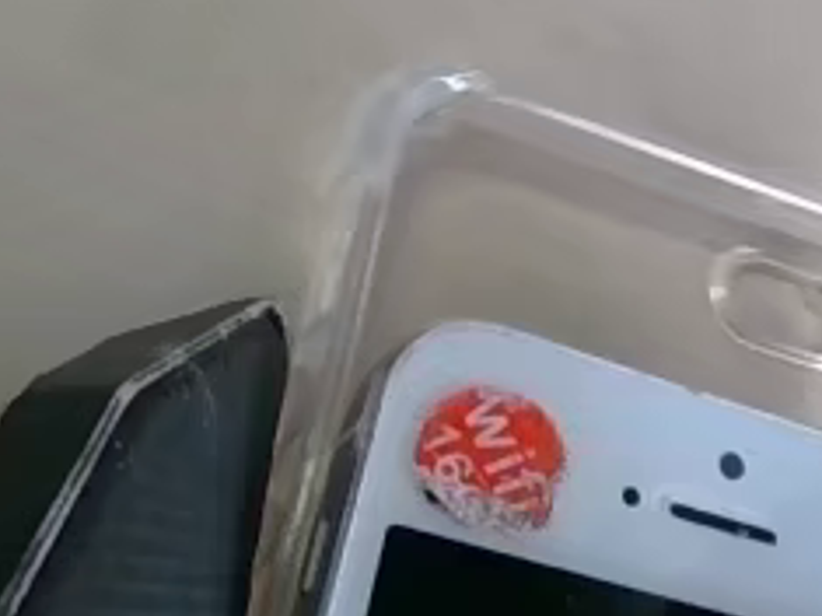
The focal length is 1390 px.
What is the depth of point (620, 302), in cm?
12.4
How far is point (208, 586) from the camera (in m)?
0.087
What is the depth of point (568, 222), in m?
0.124
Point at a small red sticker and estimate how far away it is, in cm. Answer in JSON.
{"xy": [491, 456], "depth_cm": 9.9}
